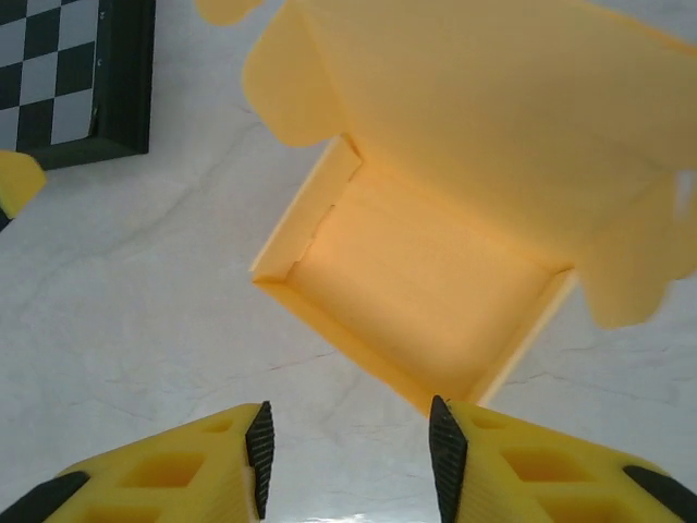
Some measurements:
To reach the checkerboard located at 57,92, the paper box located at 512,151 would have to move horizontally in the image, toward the left.
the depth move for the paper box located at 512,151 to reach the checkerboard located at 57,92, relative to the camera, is farther
